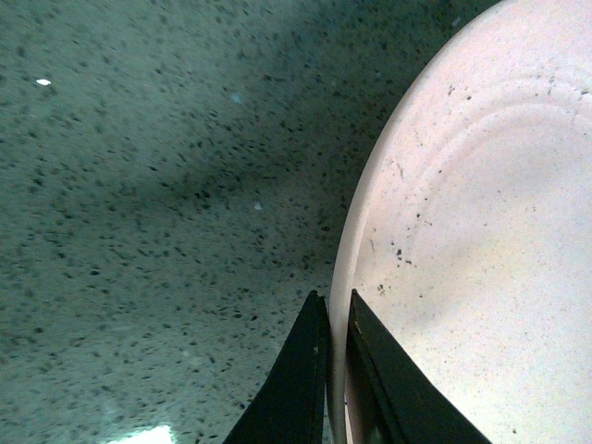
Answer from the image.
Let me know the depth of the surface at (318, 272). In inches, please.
about 5.5 in
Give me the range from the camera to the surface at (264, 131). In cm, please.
about 13.7 cm
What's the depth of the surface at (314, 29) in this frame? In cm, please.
about 14.0 cm
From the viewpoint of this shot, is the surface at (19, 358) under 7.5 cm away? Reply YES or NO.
NO
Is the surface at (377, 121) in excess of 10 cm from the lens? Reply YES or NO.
YES
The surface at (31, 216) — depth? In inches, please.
about 4.9 in
